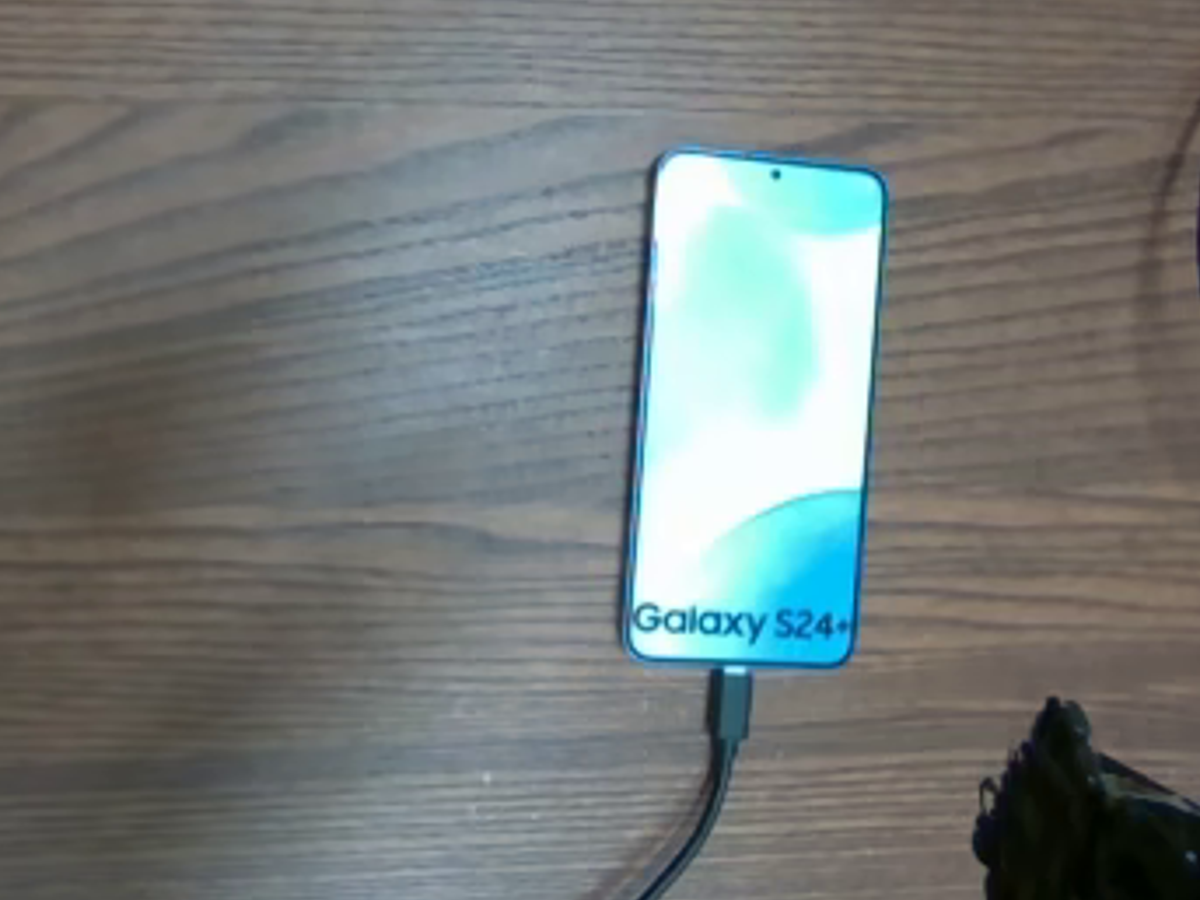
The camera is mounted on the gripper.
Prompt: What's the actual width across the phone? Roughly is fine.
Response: Roughly 3 in.

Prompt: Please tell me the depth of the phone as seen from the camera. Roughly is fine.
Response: Close to 14 in.

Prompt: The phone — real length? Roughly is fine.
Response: My estimate is 6 in.

